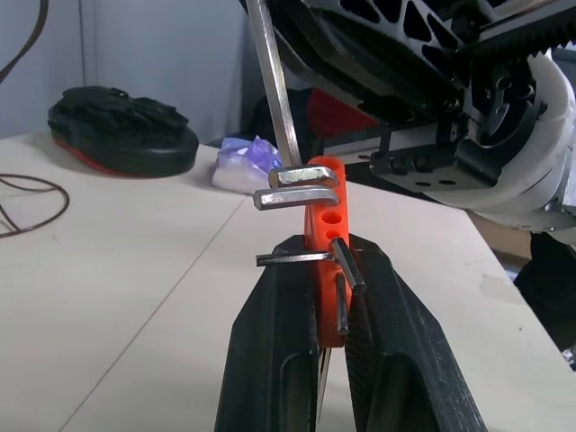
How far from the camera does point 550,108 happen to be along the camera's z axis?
13.0 cm

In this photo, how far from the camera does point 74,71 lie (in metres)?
0.85

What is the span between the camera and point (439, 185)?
12.7 centimetres

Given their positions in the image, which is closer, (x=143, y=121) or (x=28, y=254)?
(x=28, y=254)

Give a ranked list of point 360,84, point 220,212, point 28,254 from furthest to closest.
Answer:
point 220,212 → point 28,254 → point 360,84

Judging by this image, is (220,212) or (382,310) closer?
(382,310)

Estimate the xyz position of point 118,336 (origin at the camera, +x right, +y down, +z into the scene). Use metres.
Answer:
(-0.127, 0.087, 0.263)

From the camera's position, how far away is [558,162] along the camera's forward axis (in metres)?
0.14

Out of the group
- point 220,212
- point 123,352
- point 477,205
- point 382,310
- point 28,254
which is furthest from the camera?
point 220,212

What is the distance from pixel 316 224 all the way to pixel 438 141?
5.1cm

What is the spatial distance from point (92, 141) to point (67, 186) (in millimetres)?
76

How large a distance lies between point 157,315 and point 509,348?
12.96 inches

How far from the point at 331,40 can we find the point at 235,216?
39.8 centimetres

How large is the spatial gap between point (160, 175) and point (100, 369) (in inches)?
13.39

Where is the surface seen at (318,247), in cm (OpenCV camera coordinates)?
(0.7, 0.6, 8.1)

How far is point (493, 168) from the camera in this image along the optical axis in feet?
0.38

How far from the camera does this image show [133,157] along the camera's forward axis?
0.49 metres

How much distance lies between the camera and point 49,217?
1.241 ft

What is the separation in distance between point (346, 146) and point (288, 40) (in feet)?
0.20

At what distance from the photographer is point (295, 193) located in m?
0.07

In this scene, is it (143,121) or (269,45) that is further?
(143,121)

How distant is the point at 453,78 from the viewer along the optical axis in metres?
0.10

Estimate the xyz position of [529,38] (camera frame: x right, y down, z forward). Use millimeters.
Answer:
(65, -49, 94)
